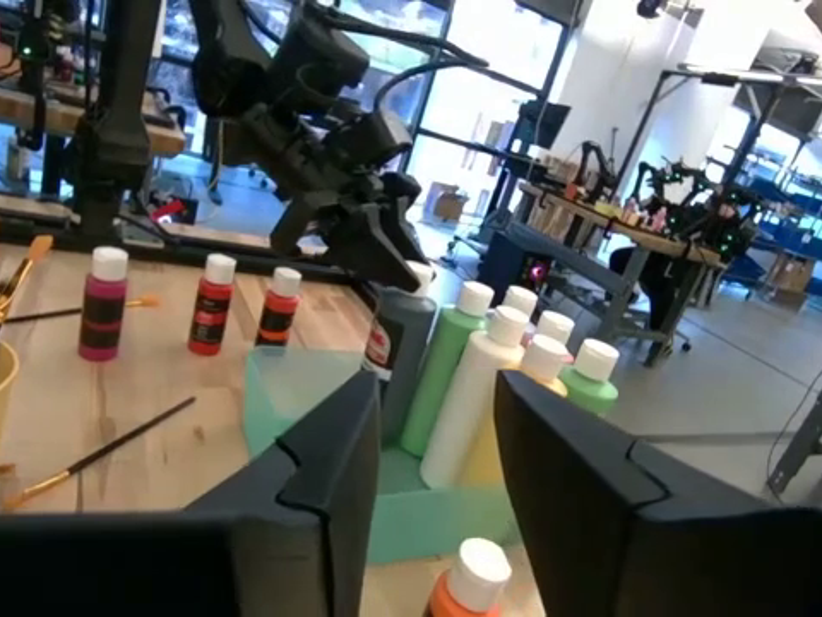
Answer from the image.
Query: Measured from the gripper fingertips, where does the small paint bottle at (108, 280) sit? Use mm and the camera axes x right, y down, z forward, and give x, y, z.
Result: (-254, -37, 360)
